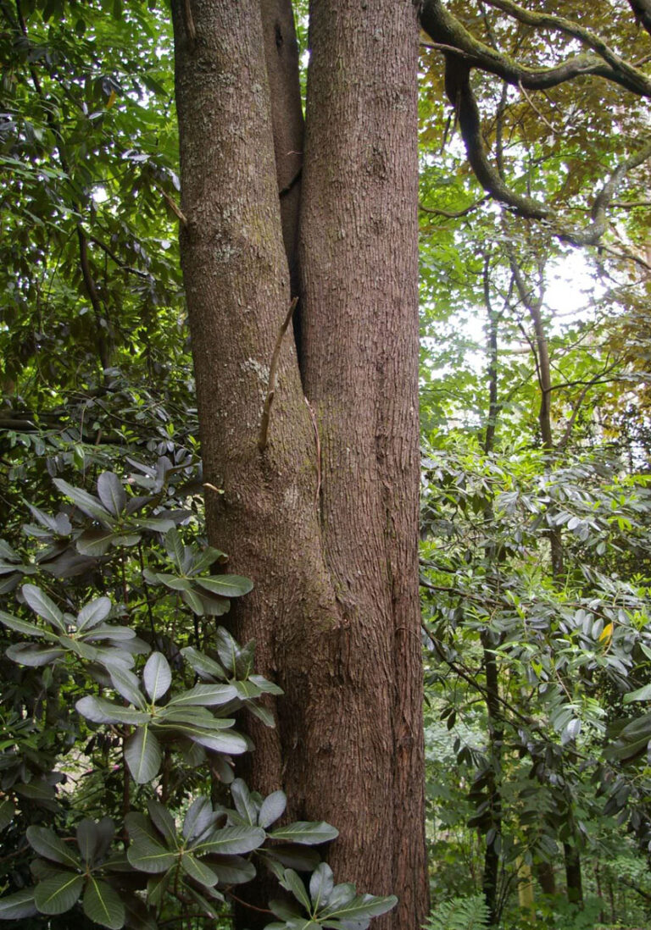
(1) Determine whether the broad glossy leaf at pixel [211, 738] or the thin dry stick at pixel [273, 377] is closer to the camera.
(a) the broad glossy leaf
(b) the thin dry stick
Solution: (a) the broad glossy leaf
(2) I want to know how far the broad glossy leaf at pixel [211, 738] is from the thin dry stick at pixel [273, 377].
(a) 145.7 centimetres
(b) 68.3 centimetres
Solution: (b) 68.3 centimetres
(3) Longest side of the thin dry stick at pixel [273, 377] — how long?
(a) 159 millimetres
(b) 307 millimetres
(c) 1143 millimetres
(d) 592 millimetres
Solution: (b) 307 millimetres
